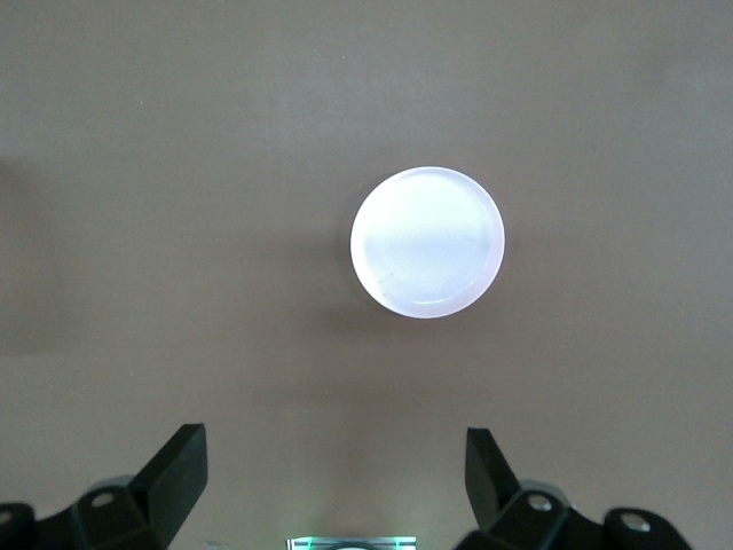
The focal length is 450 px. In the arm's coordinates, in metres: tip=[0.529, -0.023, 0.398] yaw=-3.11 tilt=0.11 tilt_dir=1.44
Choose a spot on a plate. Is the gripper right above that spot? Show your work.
Plate: pixel (428, 228)
Spot straight below the gripper: (362, 254)
Offset right in the picture: about 0.081 m
Offset up in the picture: about 0.030 m
Picture right, in the arm's axes = (cos(yaw), sin(yaw)) = (cos(-3.11), sin(-3.11)) = (-1.000, -0.032)
Picture up, in the arm's axes = (-sin(yaw), cos(yaw)) = (0.032, -1.000)
Move = offset right * picture right + offset up * picture up = 0.081 * (-1.000, -0.032) + 0.030 * (0.032, -1.000) = (-0.080, -0.033) m
Goal = tip + move = (0.529, -0.023) + (-0.080, -0.033) = (0.449, -0.056) m
Length of the move = sqrt((-0.080)^2 + (-0.033)^2) = 0.087 m
Lined up (within 0.02 m)? 0.087 >= 0.02, so no
